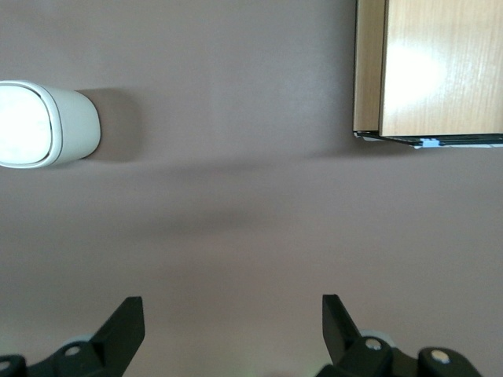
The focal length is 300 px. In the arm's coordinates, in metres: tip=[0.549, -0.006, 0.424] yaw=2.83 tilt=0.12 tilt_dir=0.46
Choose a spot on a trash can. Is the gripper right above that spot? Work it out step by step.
Trash can: pixel (49, 125)
Going straight down, the gripper lands at: (270, 168)
Error right in the image ≈ -0.318 m
Error up in the image ≈ 0.090 m
Image right, in the arm's axes = (cos(yaw), sin(yaw)) = (cos(2.83), sin(2.83)) = (-0.952, 0.307)
Image up, in the arm's axes = (-sin(yaw), cos(yaw)) = (-0.307, -0.952)
Move = error right * image right + error up * image up = -0.318 * (-0.952, 0.307) + 0.090 * (-0.307, -0.952) = (0.275, -0.183) m
New position = tip + move = (0.549, -0.006) + (0.275, -0.183) = (0.824, -0.189) m
Distance to move = sqrt(0.275^2 + (-0.183)^2) = 0.330 m
Lined up (within 0.02 m)? 0.330 >= 0.02, so no
